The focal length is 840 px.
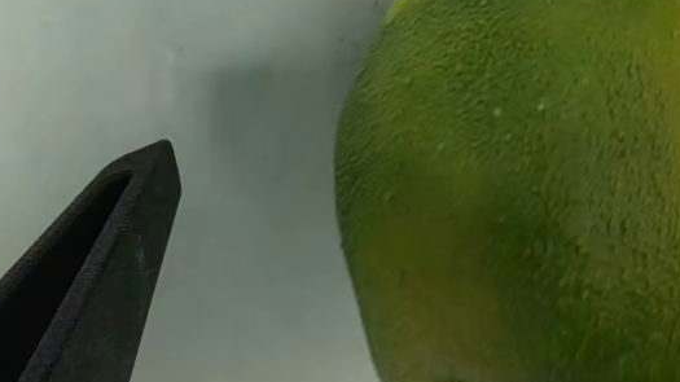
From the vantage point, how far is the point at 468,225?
8.8 centimetres

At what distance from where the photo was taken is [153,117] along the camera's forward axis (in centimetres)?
14.6

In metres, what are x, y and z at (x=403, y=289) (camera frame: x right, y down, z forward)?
(0.007, 0.011, 0.094)

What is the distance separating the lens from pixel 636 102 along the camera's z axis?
8.4cm

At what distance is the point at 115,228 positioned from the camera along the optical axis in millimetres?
101

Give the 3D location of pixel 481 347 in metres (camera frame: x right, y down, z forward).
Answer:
(0.016, 0.017, 0.090)

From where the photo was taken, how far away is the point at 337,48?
141 mm

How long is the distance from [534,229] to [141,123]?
82 mm

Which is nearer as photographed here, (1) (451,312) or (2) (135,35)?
(1) (451,312)

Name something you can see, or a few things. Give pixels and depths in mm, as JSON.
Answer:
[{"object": "food", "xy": [578, 211], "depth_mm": 84}]

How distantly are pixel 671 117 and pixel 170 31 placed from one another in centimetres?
8.5

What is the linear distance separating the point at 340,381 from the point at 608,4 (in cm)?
10.1

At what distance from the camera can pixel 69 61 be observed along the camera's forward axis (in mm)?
142

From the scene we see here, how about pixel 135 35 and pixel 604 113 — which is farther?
pixel 135 35

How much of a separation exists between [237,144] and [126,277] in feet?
0.157

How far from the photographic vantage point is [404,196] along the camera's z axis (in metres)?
0.092

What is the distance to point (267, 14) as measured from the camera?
0.139 metres

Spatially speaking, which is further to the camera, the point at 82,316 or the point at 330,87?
the point at 330,87
